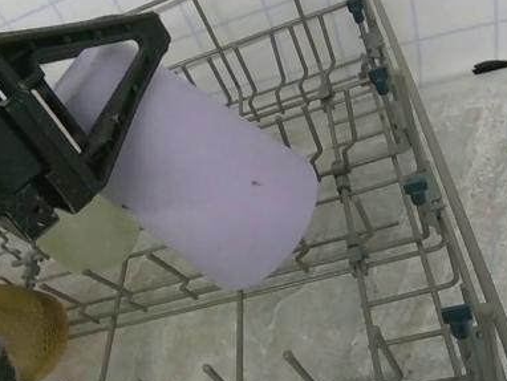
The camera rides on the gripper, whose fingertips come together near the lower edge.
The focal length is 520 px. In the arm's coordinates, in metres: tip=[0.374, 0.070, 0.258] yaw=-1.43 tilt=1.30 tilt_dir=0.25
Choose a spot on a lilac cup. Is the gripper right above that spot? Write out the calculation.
Lilac cup: at (210, 182)
Where the gripper would land: below the image
Error right in the image ≈ -0.048 m
Error up in the image ≈ 0.123 m
Image right, in the arm's axes = (cos(yaw), sin(yaw)) = (cos(-1.43), sin(-1.43)) = (0.140, -0.990)
Image up, in the arm's axes = (-sin(yaw), cos(yaw)) = (0.990, 0.140)
Move = error right × image right + error up × image up = -0.048 × (0.140, -0.990) + 0.123 × (0.990, 0.140) = (0.115, 0.065) m
New position = tip + move = (0.374, 0.070) + (0.115, 0.065) = (0.489, 0.135) m
Distance to move = √(0.115² + 0.065²) = 0.132 m
Lined up (within 0.02 m)? 0.132 ≥ 0.02, so no
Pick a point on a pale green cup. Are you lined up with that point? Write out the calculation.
Pale green cup: at (90, 235)
Where the gripper would land: below the image
Error right in the image ≈ -0.204 m
Error up in the image ≈ 0.217 m
Image right, in the arm's axes = (cos(yaw), sin(yaw)) = (cos(-1.43), sin(-1.43)) = (0.140, -0.990)
Image up, in the arm's axes = (-sin(yaw), cos(yaw)) = (0.990, 0.140)
Move = error right × image right + error up × image up = -0.204 × (0.140, -0.990) + 0.217 × (0.990, 0.140) = (0.186, 0.232) m
New position = tip + move = (0.374, 0.070) + (0.186, 0.232) = (0.560, 0.302) m
Distance to move = √(0.186² + 0.232²) = 0.297 m
Lined up (within 0.02 m)? 0.297 ≥ 0.02, so no
